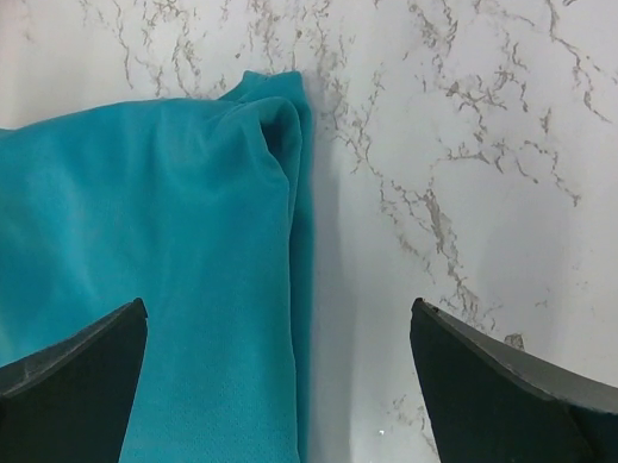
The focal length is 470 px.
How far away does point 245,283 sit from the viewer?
0.196m

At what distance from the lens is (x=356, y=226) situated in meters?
0.215

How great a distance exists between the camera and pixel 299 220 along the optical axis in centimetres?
21.9

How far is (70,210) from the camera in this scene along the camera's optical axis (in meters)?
0.233

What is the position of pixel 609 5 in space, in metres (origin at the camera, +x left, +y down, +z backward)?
(-0.117, -0.088, -0.191)

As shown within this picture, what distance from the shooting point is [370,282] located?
207mm

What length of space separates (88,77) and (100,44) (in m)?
0.023

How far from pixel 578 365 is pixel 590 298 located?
0.083 ft

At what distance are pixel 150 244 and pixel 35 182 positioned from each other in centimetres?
7.4

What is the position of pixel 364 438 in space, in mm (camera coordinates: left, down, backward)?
(-24, 89, -196)

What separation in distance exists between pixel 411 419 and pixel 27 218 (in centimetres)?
21.4

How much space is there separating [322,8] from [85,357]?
8.20 inches

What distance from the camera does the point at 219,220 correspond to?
8.11 inches

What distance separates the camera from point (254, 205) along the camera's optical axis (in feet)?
0.657

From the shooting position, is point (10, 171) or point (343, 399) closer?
point (343, 399)

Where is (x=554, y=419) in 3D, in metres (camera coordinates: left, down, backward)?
(-0.038, 0.029, -0.072)

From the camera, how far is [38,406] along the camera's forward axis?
0.081m

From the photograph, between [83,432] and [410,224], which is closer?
[83,432]

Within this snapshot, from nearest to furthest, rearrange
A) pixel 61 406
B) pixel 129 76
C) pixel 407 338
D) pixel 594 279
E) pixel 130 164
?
pixel 61 406, pixel 594 279, pixel 407 338, pixel 130 164, pixel 129 76

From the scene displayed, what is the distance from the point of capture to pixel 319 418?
205 millimetres

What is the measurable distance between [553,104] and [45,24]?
0.335 meters

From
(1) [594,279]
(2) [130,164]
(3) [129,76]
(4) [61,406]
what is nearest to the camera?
(4) [61,406]

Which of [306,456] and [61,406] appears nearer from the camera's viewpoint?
[61,406]
